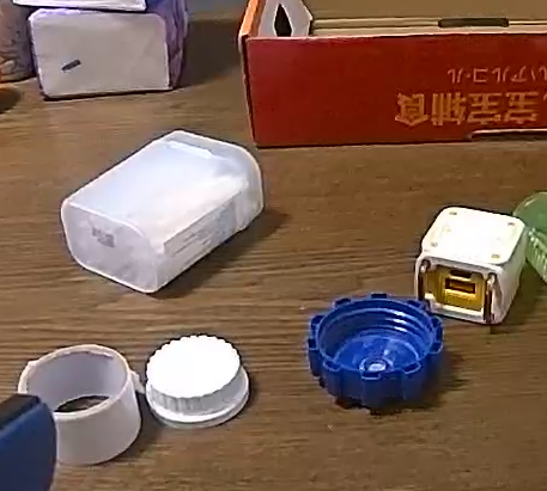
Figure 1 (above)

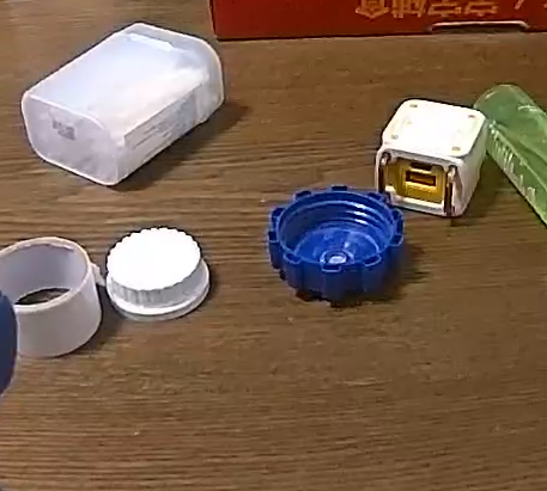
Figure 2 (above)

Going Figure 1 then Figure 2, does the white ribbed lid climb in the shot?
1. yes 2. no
1

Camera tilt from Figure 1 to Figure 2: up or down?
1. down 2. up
1

